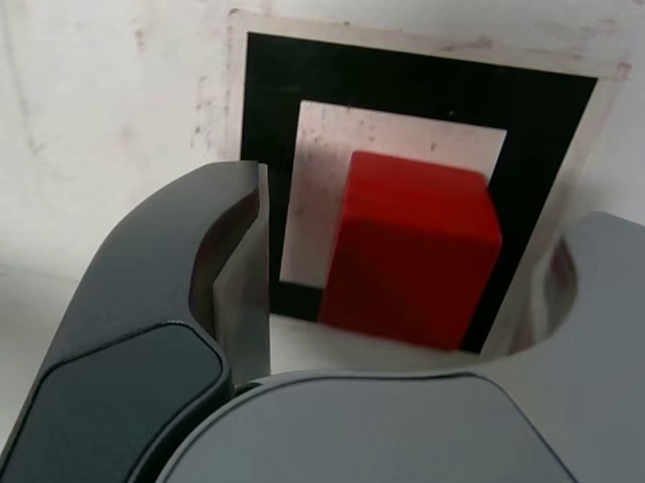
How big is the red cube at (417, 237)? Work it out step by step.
Real span ≈ 5.2 cm
Edge pixels: (397, 339), (433, 165)
Span in pixels = √((433 - 397)² + (339 - 165)²) = 178 px
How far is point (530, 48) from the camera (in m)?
0.137
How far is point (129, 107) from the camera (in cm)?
17.1
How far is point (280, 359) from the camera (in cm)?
21.8
